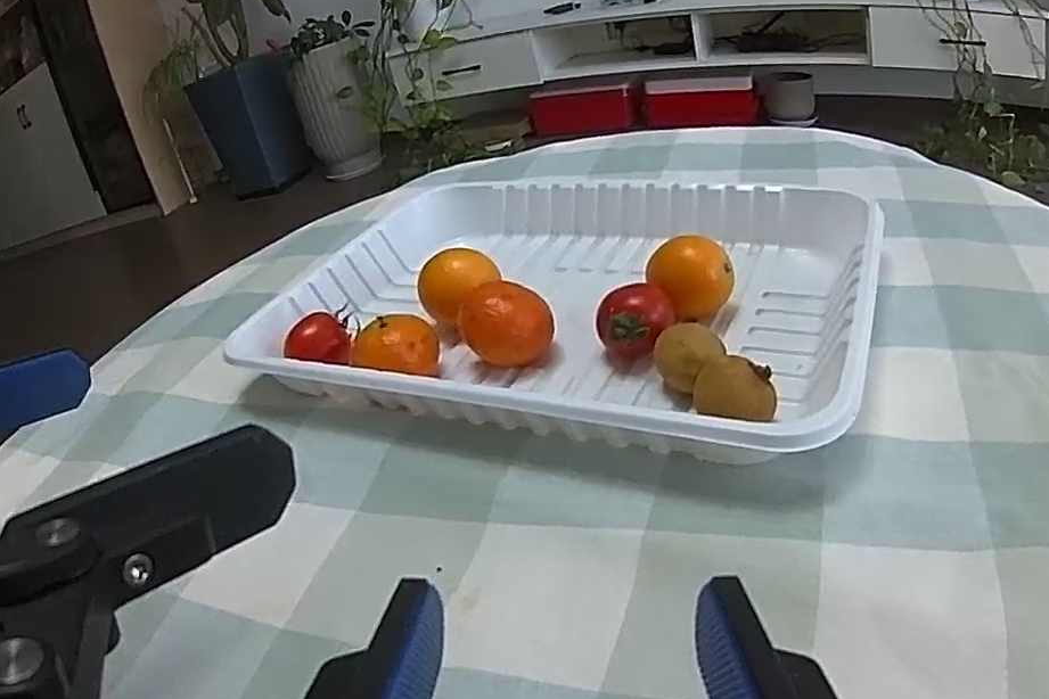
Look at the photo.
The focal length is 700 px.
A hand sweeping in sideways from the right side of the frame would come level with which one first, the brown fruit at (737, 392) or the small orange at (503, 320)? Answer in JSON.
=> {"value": "the brown fruit"}
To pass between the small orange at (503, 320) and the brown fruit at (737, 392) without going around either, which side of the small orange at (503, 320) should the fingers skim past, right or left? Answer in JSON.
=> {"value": "right"}
